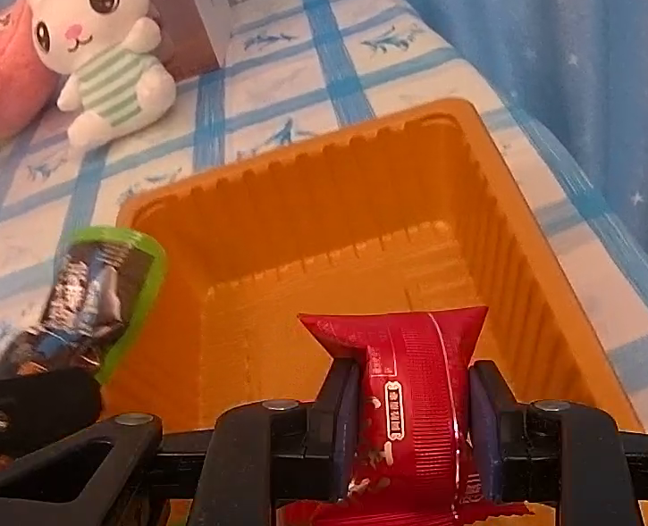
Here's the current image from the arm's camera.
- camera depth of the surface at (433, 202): 39cm.
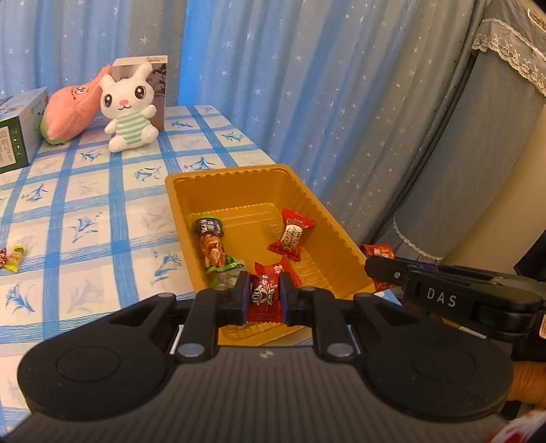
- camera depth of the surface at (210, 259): 31cm.
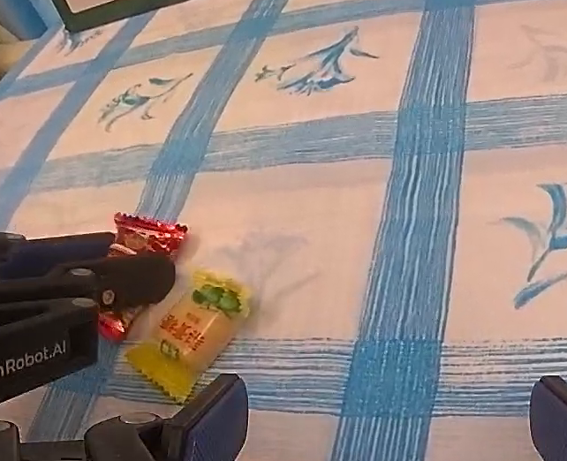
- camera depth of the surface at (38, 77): 48cm.
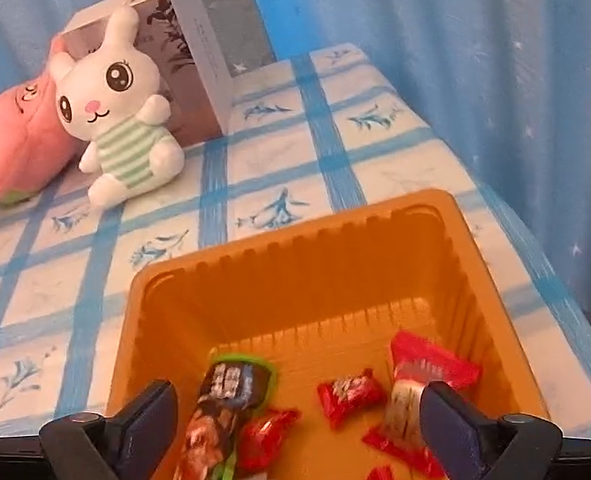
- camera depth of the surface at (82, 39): 57cm.
